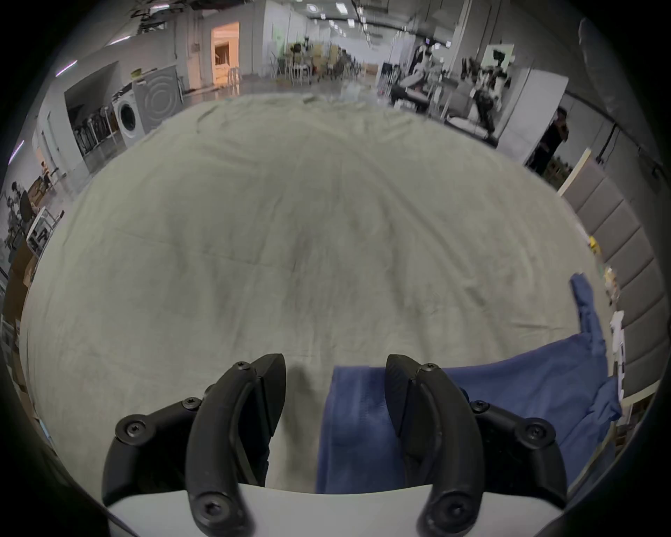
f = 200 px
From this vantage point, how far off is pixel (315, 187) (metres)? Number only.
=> 0.257
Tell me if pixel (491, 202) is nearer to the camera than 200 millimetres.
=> No.
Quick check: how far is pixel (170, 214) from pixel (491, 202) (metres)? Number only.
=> 0.576
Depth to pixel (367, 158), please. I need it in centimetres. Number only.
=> 32.3
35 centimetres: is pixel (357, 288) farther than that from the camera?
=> No.
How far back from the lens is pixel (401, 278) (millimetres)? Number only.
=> 194
